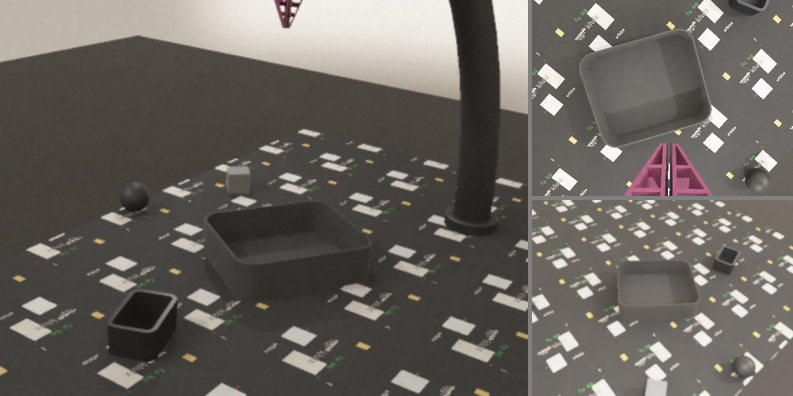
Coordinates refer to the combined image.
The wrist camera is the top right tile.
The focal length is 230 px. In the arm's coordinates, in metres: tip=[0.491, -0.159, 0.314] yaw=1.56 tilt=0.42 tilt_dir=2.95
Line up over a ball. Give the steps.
Ball: pixel (757, 180)
Spot straight below the gripper: (656, 87)
Offset right in the picture ≈ 0.206 m
Offset up in the picture ≈ -0.184 m
Picture right, in the arm's axes = (cos(yaw), sin(yaw)) = (cos(1.56), sin(1.56)) = (0.011, 1.000)
Picture up, in the arm's axes = (-sin(yaw), cos(yaw)) = (-1.000, 0.011)
Move = offset right · picture right + offset up · picture up = 0.206 · (0.011, 1.000) + (-0.184) · (-1.000, 0.011) = (0.186, 0.204) m
Target = tip + move = (0.491, -0.159) + (0.186, 0.204) = (0.677, 0.045) m
Length of the move = √(0.186² + 0.204²) = 0.276 m
Already lined up (within 0.02 m)? 0.276 ≥ 0.02, so no
